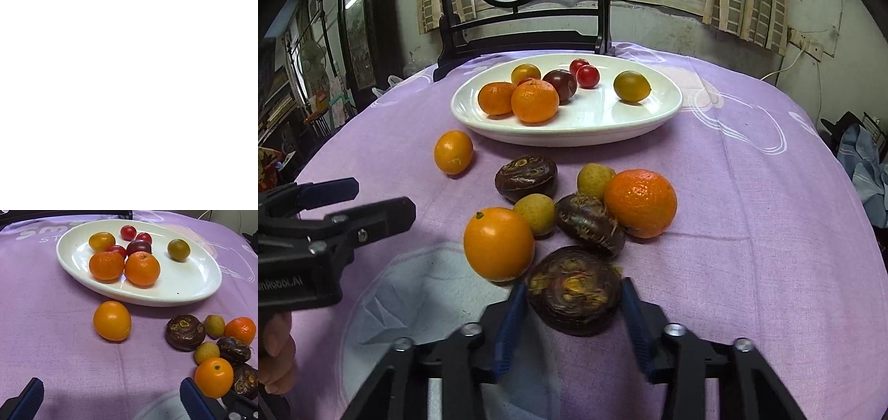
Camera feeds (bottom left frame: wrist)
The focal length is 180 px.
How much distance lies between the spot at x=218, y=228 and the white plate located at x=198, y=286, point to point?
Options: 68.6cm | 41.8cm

41.8cm

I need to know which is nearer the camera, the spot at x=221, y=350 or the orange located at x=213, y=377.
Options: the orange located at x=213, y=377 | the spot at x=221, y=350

the orange located at x=213, y=377

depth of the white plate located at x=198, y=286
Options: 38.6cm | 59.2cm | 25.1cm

25.1cm

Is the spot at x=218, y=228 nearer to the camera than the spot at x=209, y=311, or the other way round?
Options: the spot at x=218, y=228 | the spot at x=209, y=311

the spot at x=209, y=311

